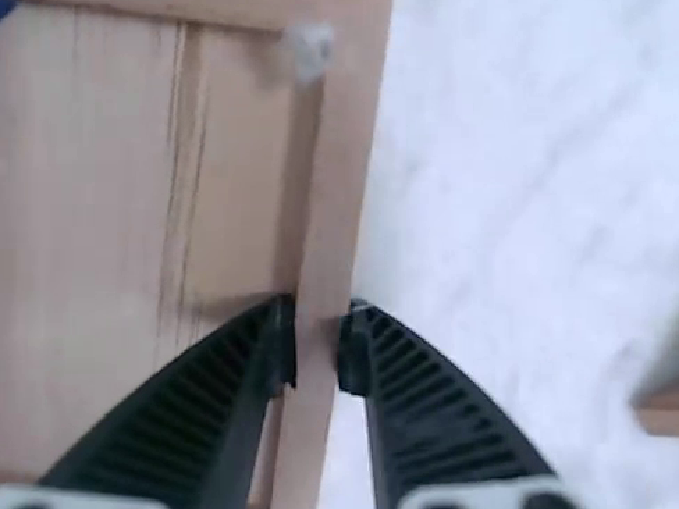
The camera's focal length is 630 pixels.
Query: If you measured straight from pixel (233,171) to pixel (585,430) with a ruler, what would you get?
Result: Approximately 9.2 centimeters.
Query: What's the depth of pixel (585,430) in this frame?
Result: Approximately 13.9 centimeters.
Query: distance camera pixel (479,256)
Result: Approximately 12.7 centimeters.
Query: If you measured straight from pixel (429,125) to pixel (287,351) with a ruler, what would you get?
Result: Approximately 5.0 centimeters.
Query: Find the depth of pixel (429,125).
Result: Approximately 11.9 centimeters.
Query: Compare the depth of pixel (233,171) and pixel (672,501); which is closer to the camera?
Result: Pixel (233,171).
